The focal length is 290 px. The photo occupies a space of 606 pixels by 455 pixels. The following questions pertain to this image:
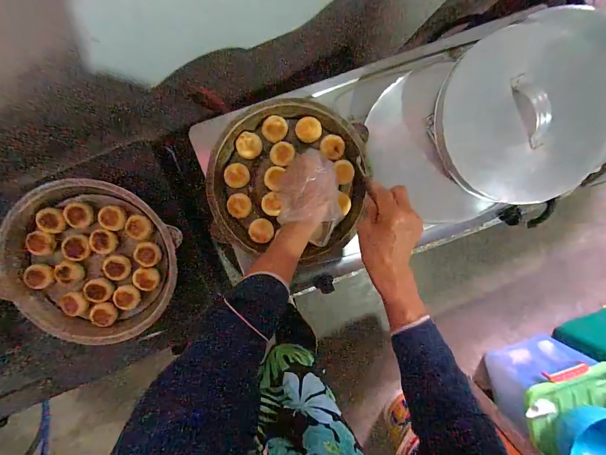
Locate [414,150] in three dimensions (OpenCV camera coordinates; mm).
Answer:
(185, -128, 488)

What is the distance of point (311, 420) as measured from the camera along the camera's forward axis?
50.7 cm

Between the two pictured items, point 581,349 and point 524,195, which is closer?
point 524,195

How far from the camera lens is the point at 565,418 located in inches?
38.32

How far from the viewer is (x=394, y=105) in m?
0.469

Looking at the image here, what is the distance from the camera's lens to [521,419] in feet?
3.485

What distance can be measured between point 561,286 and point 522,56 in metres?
1.208

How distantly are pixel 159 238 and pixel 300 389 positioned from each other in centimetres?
39.2

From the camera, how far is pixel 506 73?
0.417m

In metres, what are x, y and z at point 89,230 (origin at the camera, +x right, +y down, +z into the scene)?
(-0.339, 0.005, 0.463)

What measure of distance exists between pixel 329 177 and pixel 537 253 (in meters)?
1.207

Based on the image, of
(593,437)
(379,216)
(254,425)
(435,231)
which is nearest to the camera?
(379,216)

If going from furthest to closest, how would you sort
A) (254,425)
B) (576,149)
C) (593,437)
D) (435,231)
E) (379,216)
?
(593,437) → (435,231) → (254,425) → (576,149) → (379,216)

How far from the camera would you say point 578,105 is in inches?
16.20

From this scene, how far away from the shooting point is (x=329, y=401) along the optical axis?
1.835 ft

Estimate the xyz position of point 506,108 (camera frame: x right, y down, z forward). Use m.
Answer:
(0.299, -0.175, 0.429)

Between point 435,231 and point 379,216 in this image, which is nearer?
point 379,216

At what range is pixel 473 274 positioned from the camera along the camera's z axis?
3.997 ft

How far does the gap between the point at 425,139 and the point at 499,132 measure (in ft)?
0.340

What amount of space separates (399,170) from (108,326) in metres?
0.551

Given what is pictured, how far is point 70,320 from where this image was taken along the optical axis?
48.5cm

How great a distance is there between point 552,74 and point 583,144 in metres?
0.114
